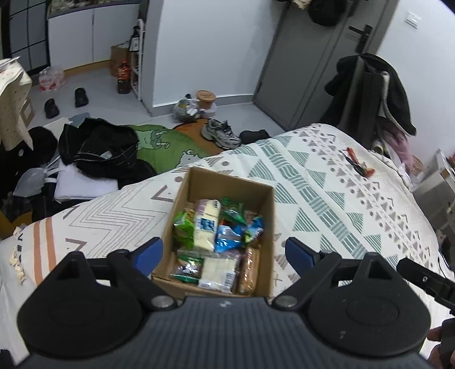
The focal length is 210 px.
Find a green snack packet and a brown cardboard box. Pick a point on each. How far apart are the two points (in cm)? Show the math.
Green snack packet: at (184, 226), depth ≈ 29.7 cm
Brown cardboard box: at (201, 183), depth ≈ 38.7 cm
Offset in the image plane ≈ 6.5 cm
Depth offset = 38.7 - 29.7 = 9.0 cm
Distance = √(offset in the image plane² + depth offset²) = √(6.5² + 9.0²) = 11.1 cm
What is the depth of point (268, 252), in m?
0.301
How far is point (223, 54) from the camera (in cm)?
126.9
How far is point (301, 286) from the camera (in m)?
0.068
